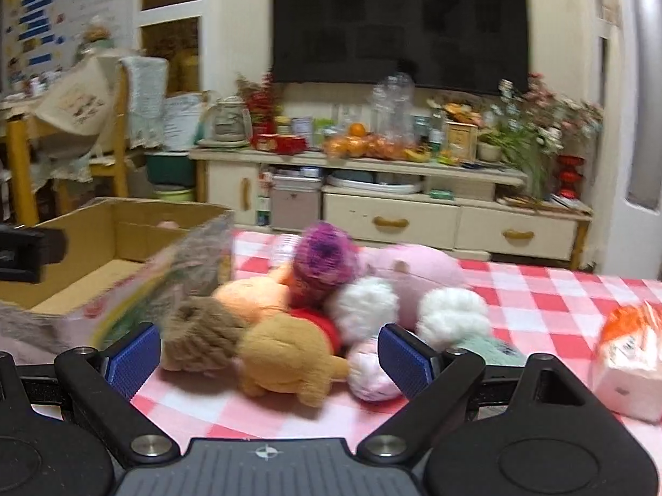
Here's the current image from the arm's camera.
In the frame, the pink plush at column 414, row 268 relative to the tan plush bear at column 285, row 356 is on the right.
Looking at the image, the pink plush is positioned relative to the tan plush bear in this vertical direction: up.
